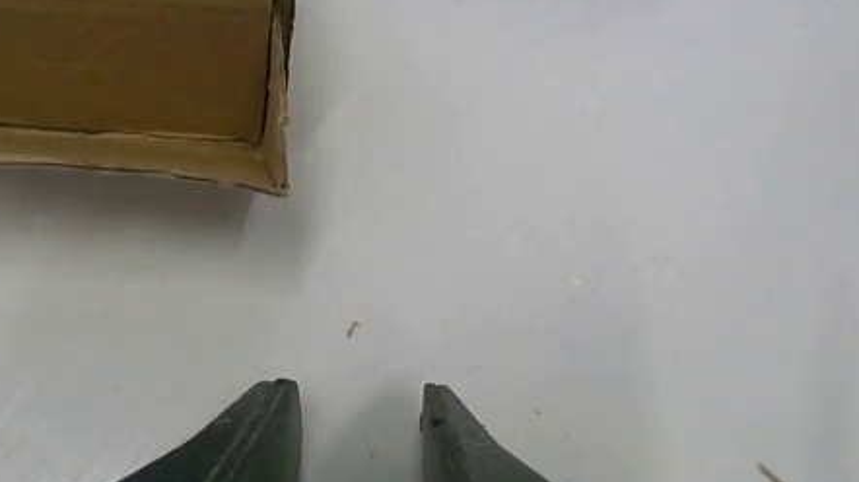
Input: The box seen at (x=16, y=30): nearer than 20 centimetres to the end effector's fingertips?
Output: yes
